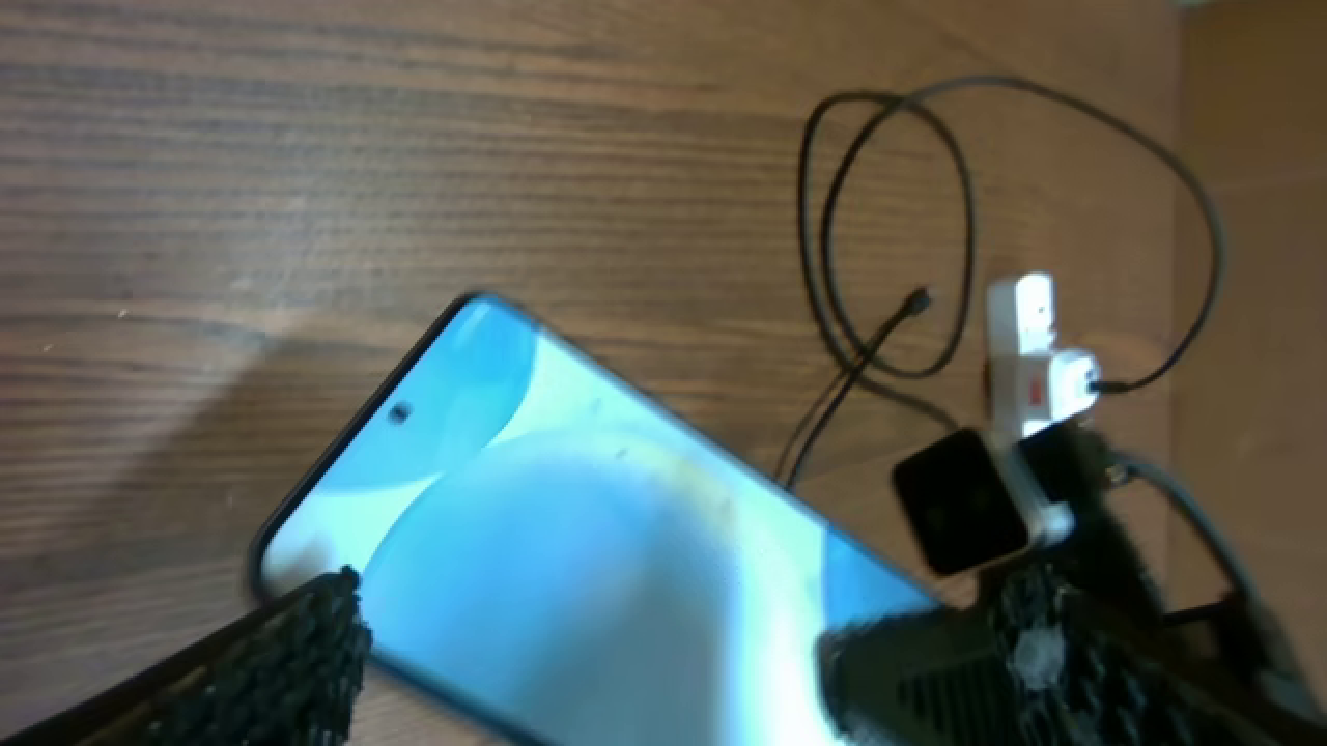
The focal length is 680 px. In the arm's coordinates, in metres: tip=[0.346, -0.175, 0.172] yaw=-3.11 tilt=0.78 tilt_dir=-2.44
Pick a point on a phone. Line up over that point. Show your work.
Phone: pixel (610, 587)
Where the gripper would land: (545, 558)
Gap right in the picture ≈ 0.012 m
Gap up in the picture ≈ -0.006 m
Picture right, in the arm's axes = (cos(yaw), sin(yaw)) = (cos(-3.11), sin(-3.11)) = (-1.000, -0.032)
Picture up, in the arm's axes = (-sin(yaw), cos(yaw)) = (0.032, -1.000)
Move = gap right * picture right + gap up * picture up = 0.012 * (-1.000, -0.032) + (-0.006) * (0.032, -1.000) = (-0.012, 0.006) m
Target = tip + move = (0.346, -0.175) + (-0.012, 0.006) = (0.334, -0.169) m
Distance to move = sqrt((-0.012)^2 + 0.006^2) = 0.013 m
Lined up before the move (within 0.02 m)? 0.013 < 0.02, so yes
